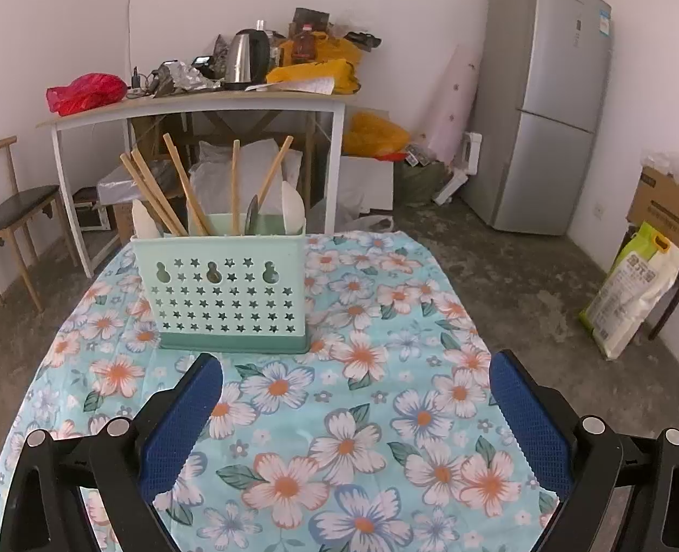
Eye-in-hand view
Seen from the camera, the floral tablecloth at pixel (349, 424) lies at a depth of 11 in.
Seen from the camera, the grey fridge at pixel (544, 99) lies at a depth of 53 in.
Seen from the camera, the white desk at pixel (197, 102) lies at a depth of 32 in.
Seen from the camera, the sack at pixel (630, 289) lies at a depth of 36 in.
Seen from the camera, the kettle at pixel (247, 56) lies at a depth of 35 in.
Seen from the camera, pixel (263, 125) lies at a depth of 67 in.
